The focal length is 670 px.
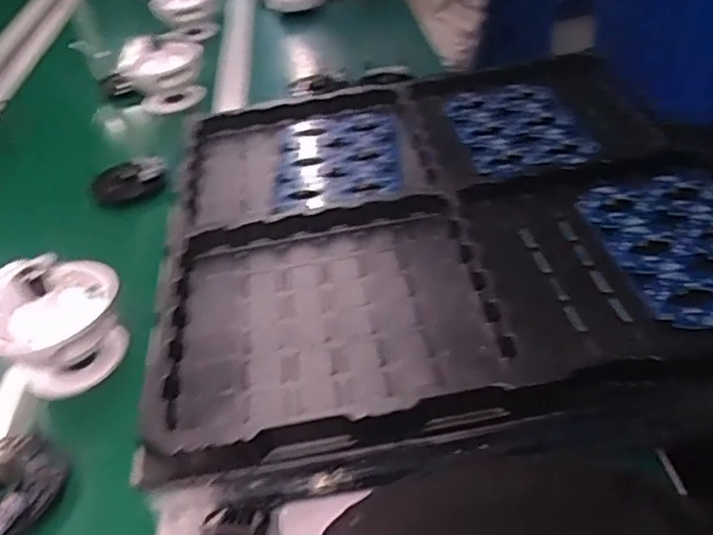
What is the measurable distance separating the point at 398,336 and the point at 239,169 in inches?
13.52

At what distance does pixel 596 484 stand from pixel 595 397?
6.0cm

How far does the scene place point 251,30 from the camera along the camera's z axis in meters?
1.499

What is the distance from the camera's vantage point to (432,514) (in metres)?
0.431

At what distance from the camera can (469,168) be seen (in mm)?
718

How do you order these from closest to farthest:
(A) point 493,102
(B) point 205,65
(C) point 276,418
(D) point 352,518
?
(D) point 352,518
(C) point 276,418
(A) point 493,102
(B) point 205,65

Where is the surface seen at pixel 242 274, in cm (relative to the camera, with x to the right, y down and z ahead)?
(-10.9, 0.7, 64.2)

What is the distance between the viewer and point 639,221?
623mm

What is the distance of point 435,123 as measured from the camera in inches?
31.39

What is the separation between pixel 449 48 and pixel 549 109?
867 millimetres

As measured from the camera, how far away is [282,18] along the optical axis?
1487 millimetres

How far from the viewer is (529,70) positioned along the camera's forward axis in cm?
88.5

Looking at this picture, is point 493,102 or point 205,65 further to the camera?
point 205,65

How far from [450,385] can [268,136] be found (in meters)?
0.478

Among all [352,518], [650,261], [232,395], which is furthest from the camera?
[650,261]

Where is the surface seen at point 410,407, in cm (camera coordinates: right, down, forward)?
(3.8, 9.7, 46.1)

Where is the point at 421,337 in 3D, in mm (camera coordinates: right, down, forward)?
(53, 57, 545)

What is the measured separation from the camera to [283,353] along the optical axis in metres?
0.545

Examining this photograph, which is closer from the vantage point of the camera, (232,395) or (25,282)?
(232,395)

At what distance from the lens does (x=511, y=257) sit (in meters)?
0.597

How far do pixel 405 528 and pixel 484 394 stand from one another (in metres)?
0.106

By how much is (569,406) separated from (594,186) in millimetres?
282

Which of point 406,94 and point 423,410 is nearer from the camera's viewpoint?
point 423,410
